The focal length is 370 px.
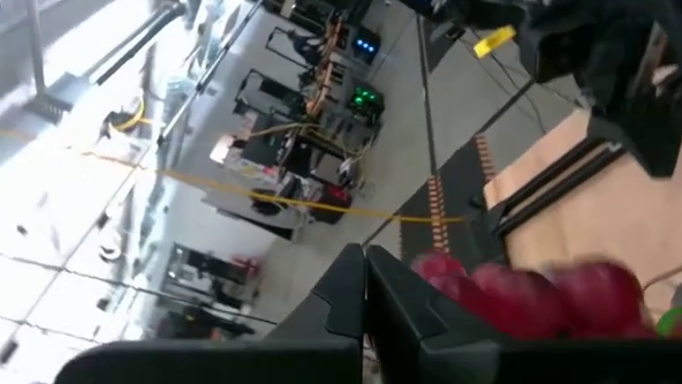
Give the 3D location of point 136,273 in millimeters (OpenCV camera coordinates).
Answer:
(-2526, 1010, 4534)

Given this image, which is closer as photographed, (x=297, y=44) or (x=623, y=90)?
(x=623, y=90)

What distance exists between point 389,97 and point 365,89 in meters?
0.339

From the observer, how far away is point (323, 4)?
504.9cm

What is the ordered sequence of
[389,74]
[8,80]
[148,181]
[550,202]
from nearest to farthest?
[550,202], [8,80], [148,181], [389,74]

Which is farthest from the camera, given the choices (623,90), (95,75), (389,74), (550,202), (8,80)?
(389,74)

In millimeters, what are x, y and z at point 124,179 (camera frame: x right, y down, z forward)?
(-2471, -144, 4201)

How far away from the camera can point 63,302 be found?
361.9cm

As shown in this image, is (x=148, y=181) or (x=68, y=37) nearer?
(x=68, y=37)

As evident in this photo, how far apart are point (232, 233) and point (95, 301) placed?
1663 millimetres

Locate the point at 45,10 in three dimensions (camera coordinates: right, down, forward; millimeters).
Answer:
(-2098, -1283, 2590)

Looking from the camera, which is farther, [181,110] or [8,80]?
[181,110]

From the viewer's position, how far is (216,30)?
4761mm

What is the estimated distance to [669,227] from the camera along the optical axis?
1.823 feet

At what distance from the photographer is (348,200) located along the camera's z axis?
458.8 cm

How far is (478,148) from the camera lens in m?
2.630

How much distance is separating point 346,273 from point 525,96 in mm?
2655

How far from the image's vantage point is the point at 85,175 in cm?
360.3

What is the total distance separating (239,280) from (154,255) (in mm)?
1090

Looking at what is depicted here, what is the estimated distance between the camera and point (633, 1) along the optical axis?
0.237 meters

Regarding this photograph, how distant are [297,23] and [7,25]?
10.746 feet

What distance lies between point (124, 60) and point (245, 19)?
6.319ft

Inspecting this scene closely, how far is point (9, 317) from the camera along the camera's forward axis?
3.120 m
